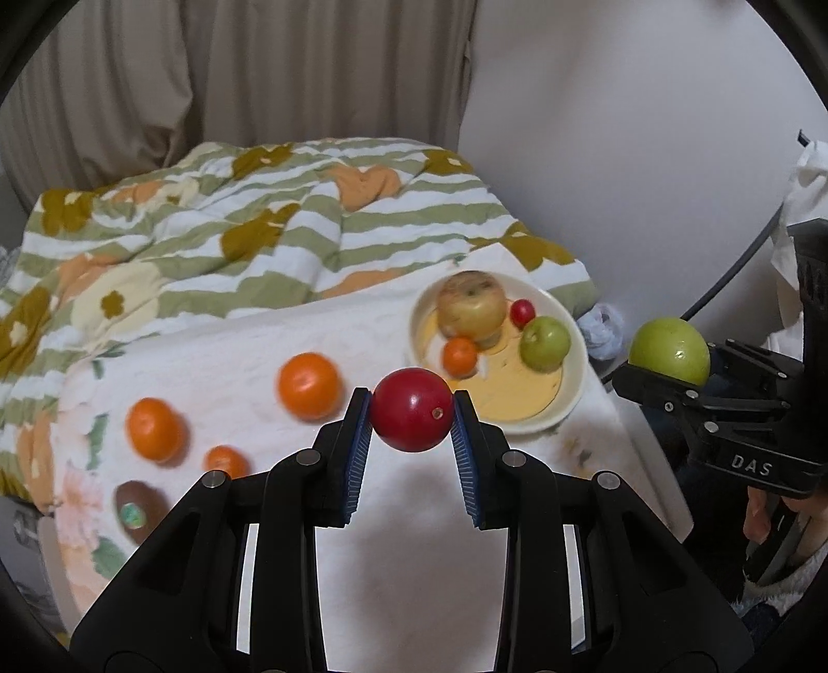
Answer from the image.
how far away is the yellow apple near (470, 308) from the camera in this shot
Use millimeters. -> approximately 290 mm
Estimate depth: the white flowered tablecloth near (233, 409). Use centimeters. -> approximately 25.6 cm
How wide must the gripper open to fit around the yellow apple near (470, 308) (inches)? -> approximately 2.7 in
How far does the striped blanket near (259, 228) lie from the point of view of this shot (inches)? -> approximately 25.3 in
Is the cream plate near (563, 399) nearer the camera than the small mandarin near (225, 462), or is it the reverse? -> the small mandarin
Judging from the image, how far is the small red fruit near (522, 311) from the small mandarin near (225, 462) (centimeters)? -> approximately 32.9 cm
